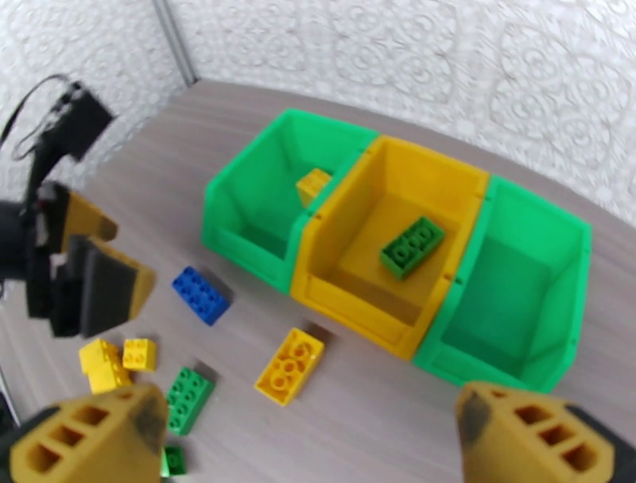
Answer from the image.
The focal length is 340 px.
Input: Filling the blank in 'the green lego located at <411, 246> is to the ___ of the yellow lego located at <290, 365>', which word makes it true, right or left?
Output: right
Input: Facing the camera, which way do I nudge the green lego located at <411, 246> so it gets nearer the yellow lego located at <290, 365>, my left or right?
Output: right
